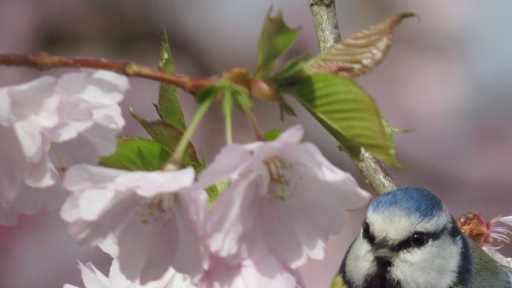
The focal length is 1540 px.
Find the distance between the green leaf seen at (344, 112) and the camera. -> 32.5 cm
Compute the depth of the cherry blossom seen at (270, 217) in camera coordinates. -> 33.6 cm
